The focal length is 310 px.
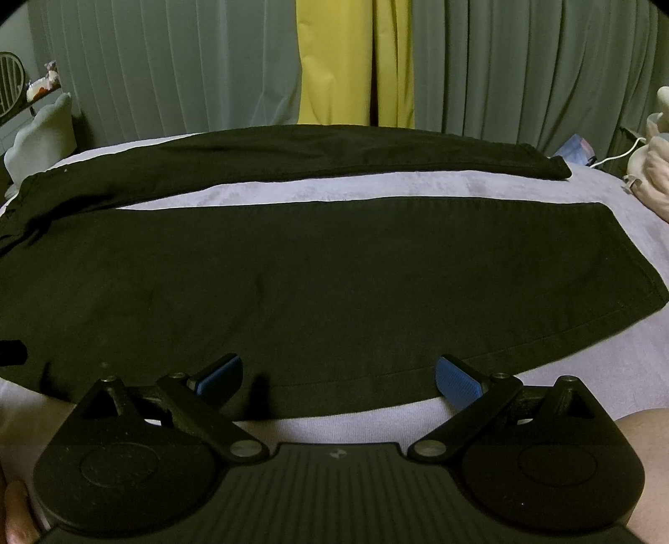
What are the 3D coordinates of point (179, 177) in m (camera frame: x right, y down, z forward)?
(-0.171, -0.110, 0.292)

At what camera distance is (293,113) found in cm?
91.4

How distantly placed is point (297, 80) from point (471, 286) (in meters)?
0.932

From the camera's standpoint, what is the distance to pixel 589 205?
0.253m

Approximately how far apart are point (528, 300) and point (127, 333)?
0.886 feet

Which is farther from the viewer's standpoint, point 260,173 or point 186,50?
point 186,50

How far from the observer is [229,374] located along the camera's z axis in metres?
0.109

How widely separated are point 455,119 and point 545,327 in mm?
1009

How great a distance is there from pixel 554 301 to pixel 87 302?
0.351 m

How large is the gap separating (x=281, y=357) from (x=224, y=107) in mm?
1134

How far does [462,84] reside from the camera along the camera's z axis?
836mm

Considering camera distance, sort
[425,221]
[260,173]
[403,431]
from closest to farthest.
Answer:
[403,431] < [425,221] < [260,173]

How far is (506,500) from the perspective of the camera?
0.037m

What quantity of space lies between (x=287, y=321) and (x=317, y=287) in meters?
0.030

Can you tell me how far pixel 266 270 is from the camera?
0.203m

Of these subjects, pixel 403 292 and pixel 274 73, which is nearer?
pixel 403 292

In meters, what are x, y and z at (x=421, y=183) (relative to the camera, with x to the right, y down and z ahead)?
(0.078, -0.089, 0.272)

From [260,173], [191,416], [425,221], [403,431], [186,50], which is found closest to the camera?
[191,416]

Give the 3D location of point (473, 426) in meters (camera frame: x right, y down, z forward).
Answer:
(0.032, 0.035, 0.062)

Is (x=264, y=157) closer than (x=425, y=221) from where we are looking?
No

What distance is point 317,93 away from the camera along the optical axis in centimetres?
83.0

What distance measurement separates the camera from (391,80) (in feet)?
2.748

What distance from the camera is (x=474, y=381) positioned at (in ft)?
0.305
